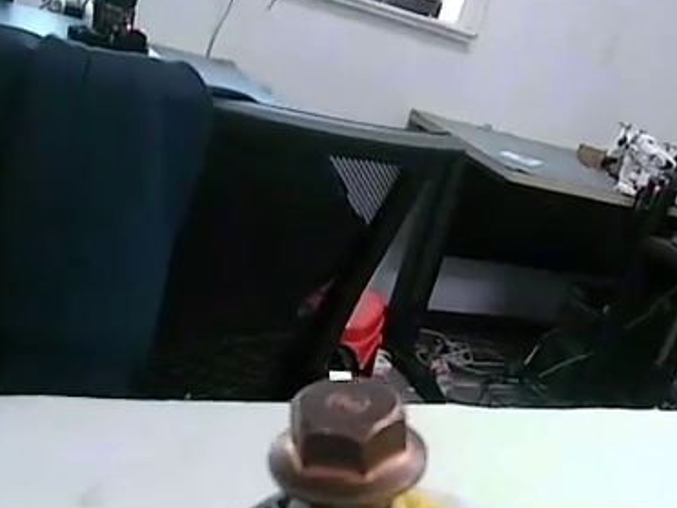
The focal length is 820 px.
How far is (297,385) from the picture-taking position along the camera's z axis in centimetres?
86.4

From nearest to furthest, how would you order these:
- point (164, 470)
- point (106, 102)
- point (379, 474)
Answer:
point (379, 474) < point (164, 470) < point (106, 102)

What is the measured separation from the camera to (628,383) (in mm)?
2194

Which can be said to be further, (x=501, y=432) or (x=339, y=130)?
(x=339, y=130)

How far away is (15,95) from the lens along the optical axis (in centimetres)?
52.8

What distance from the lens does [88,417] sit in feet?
1.697

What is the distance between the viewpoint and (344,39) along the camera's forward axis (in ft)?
7.524

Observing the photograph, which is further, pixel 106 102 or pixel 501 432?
pixel 501 432

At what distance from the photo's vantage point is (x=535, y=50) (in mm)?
2457

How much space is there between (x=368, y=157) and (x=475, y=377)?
5.314ft

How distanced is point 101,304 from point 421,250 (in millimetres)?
1732

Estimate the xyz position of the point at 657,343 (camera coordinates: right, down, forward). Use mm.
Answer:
(850, 235, 2131)

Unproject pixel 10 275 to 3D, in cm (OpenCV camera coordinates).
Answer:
(-20.8, 1.5, 53.8)

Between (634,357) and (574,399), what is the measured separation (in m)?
0.199

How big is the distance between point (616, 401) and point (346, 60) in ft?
3.912

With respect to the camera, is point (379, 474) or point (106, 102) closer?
point (379, 474)

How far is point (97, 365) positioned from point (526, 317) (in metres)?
2.139

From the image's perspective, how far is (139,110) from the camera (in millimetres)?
538

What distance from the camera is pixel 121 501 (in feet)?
1.458

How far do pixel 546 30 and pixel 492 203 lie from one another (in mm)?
549

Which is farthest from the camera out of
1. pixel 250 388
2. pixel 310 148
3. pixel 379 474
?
pixel 250 388

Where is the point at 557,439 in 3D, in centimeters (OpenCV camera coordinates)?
(17.4, 14.7, 63.5)

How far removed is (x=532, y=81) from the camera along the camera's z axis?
8.151 feet
